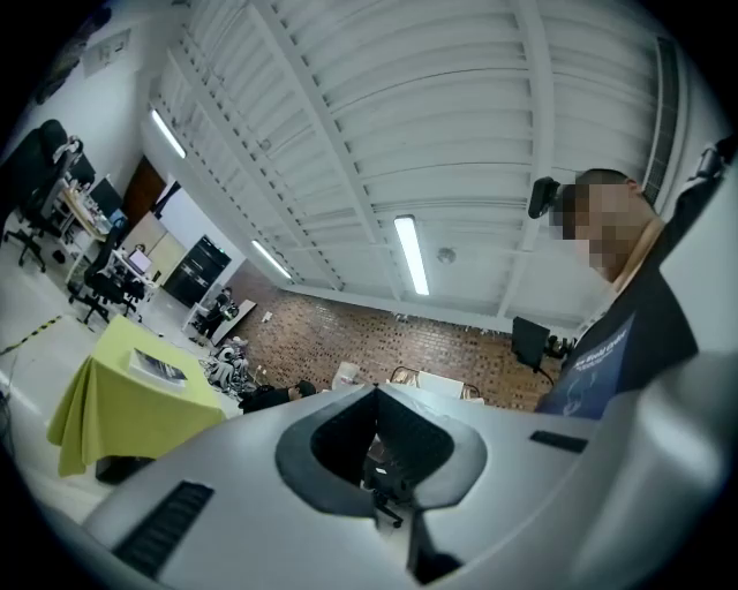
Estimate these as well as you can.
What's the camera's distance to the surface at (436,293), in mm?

Roughly 2915 millimetres.

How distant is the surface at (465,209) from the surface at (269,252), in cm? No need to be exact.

Estimated: 365 centimetres.

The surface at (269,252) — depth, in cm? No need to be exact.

336 centimetres, roughly.

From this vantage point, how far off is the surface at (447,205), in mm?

I'd say 1616 millimetres.

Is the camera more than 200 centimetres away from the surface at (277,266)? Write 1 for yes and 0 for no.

1

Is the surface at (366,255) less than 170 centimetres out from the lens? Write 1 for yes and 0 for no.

0

